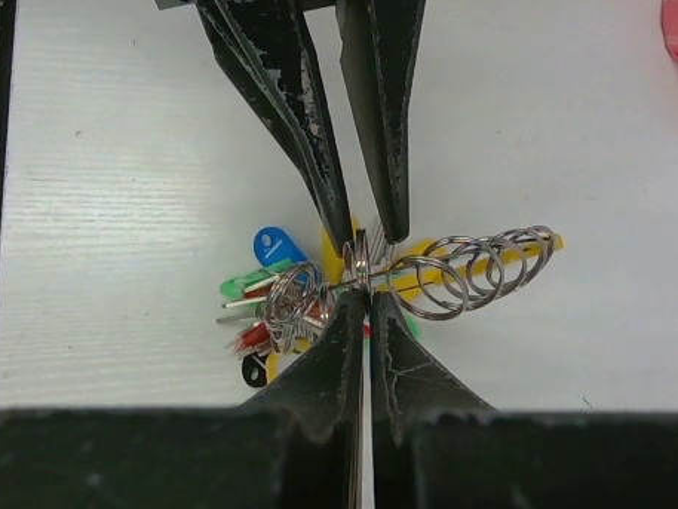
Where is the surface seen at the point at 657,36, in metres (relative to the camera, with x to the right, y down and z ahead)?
(0.217, -0.148, 0.374)

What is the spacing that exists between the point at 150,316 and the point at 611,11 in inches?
13.64

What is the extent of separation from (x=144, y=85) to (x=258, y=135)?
0.066m

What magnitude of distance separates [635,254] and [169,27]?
0.993 ft

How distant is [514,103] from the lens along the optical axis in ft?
1.138

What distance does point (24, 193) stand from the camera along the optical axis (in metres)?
0.295

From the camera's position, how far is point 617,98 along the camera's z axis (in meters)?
0.360

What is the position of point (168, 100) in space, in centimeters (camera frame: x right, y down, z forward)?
(-9.1, -8.3, 31.4)

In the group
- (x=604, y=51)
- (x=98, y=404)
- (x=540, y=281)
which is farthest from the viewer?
(x=604, y=51)

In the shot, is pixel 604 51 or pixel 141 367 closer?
pixel 141 367

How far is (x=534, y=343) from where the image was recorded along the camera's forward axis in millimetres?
323

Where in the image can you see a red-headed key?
(251, 339)

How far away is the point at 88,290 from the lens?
292 millimetres

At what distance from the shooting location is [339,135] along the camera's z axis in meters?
0.326

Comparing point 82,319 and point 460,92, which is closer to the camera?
point 82,319

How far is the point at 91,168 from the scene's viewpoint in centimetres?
30.2

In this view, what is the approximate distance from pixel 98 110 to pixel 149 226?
0.067 m

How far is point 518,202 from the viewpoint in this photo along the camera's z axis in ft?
1.102
